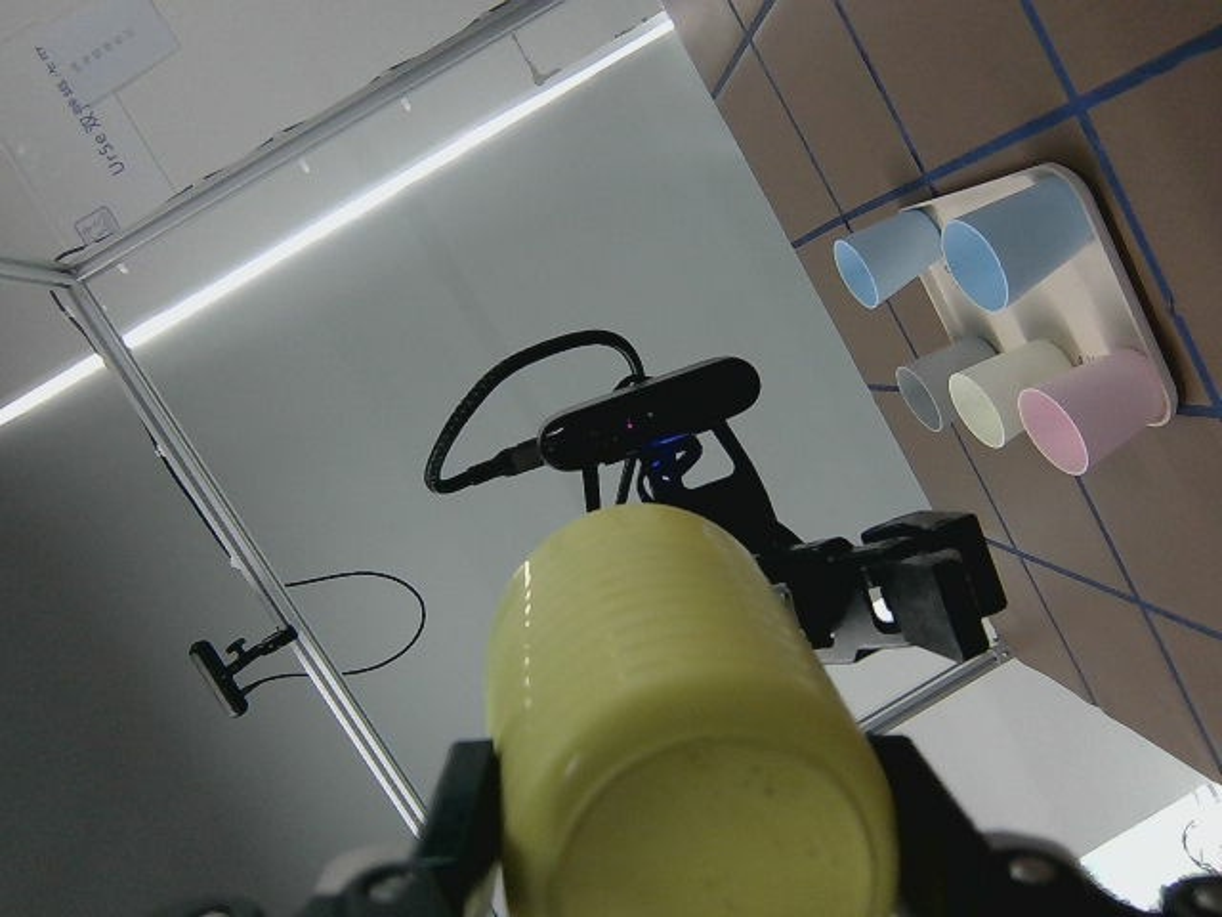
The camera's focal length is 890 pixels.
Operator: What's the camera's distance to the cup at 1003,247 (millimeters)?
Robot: 623 mm.
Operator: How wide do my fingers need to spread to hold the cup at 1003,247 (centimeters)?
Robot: 6 cm.
